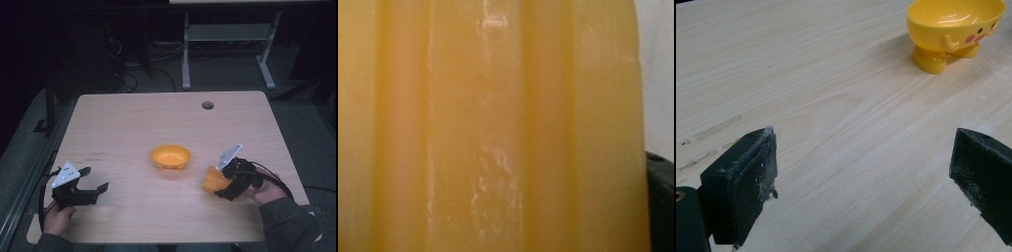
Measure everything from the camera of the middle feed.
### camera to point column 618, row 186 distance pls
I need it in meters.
0.082

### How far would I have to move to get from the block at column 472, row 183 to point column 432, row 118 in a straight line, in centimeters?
1.4

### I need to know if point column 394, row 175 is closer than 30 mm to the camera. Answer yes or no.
No

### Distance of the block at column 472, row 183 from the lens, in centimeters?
7.4

